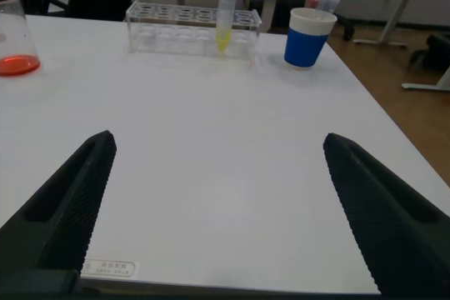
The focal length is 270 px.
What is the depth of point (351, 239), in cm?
25.2
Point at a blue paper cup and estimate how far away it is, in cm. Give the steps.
Position in the image: (312, 23)
Opposite edges: (287, 35), (325, 40)
Apparent span = √((325 - 287)² + (40 - 35)²) = 38 px
True span ≈ 6.5 cm
Depth = focal length × true span / apparent span = 270 × 6.5 / 38 = 46.2 cm
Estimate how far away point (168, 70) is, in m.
0.471
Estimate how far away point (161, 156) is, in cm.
31.6
